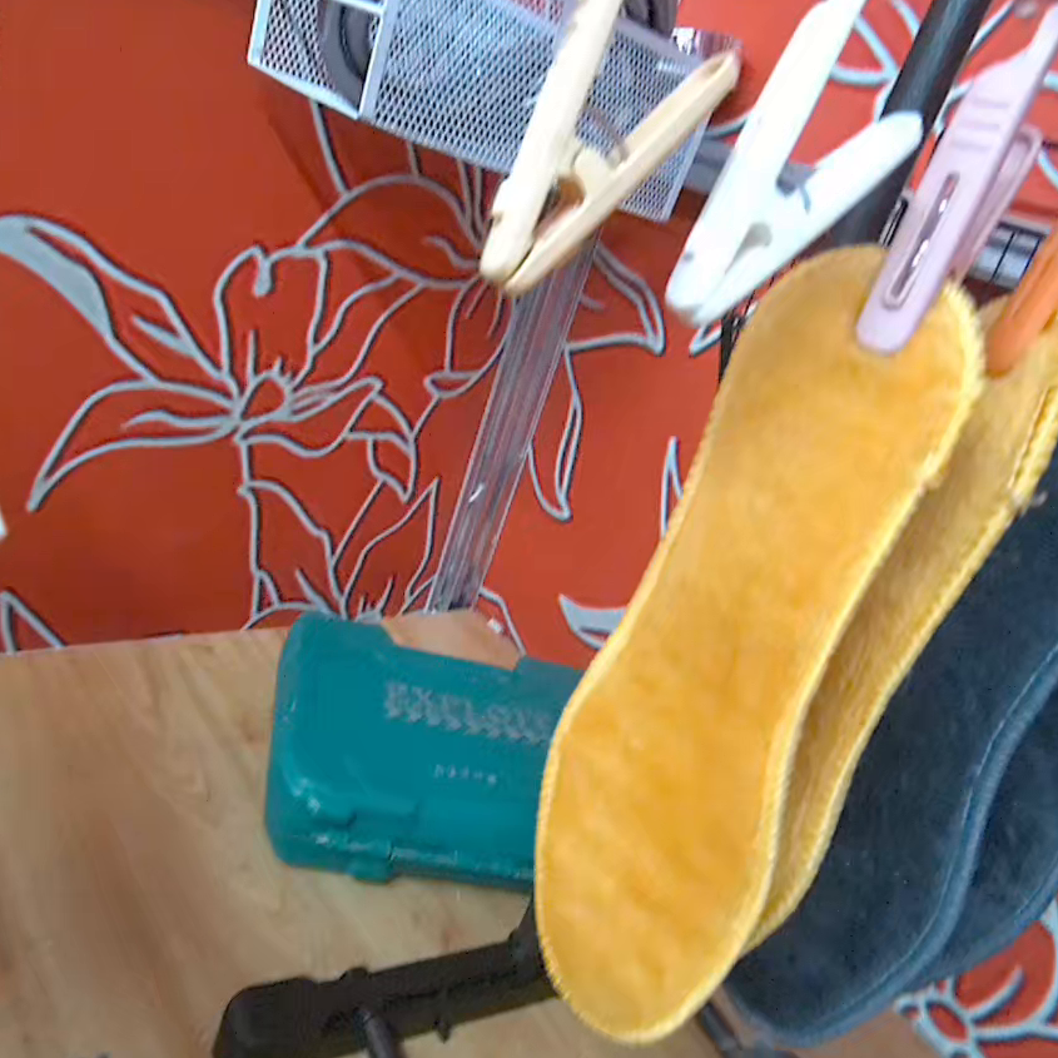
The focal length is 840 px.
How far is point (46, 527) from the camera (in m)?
0.591
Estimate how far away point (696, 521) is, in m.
0.246
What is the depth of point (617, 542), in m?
0.703
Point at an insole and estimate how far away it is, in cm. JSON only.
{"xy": [833, 428], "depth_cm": 21.5}
